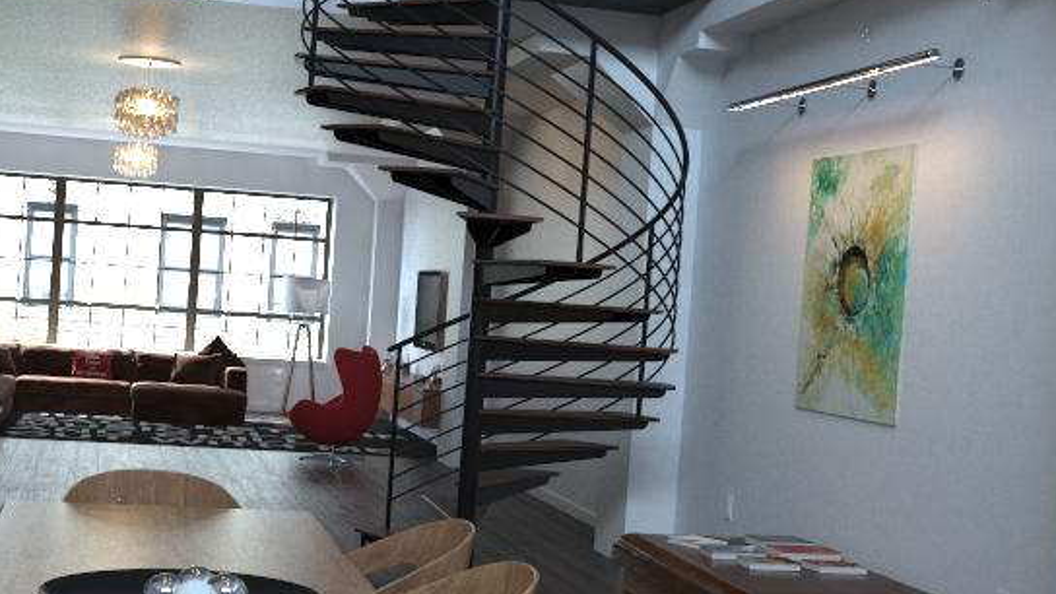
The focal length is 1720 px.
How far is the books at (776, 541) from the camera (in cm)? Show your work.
Edge pixels: (746, 541), (814, 542)
Actual span ~ 30.8 cm
Span in pixels = sqrt((814 - 746)**2 + (542 - 541)**2) = 68 px
Distance = focal length * actual span / span in pixels = 1720 * 30.8 / 68 = 779.1 cm
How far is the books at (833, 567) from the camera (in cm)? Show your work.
Edge pixels: (800, 566), (866, 569)
Actual span ~ 27.5 cm
Span in pixels = sqrt((866 - 800)**2 + (569 - 566)**2) = 66 px
Distance = focal length * actual span / span in pixels = 1720 * 27.5 / 66 = 716.7 cm
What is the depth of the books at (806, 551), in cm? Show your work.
Edge pixels: (763, 550), (841, 554)
Actual span ~ 33.8 cm
Span in pixels = sqrt((841 - 763)**2 + (554 - 550)**2) = 78 px
Distance = focal length * actual span / span in pixels = 1720 * 33.8 / 78 = 745.3 cm
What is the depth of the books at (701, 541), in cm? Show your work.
Edge pixels: (668, 541), (728, 541)
Actual span ~ 26.8 cm
Span in pixels = 728 - 668 = 60 px
Distance = focal length * actual span / span in pixels = 1720 * 26.8 / 60 = 768.3 cm
